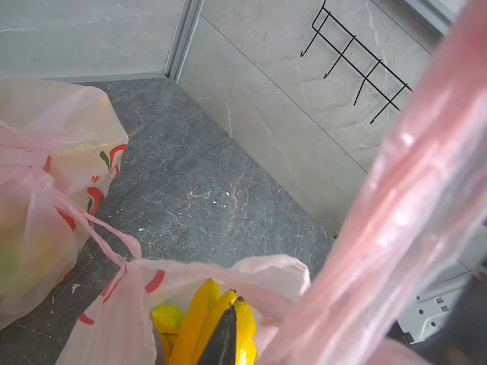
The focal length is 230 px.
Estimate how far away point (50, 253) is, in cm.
23.1
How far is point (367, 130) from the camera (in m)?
0.578
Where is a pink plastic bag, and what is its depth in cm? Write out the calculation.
Position in the image: (31, 140)
Endpoints: (30, 79), (30, 310)
Apparent size = 310 - 79 = 231 px
Physical size: about 22.4 cm
Distance from the camera = focal length * physical size / apparent size = 230 * 22.4 / 231 = 22.3 cm
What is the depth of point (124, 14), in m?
0.504
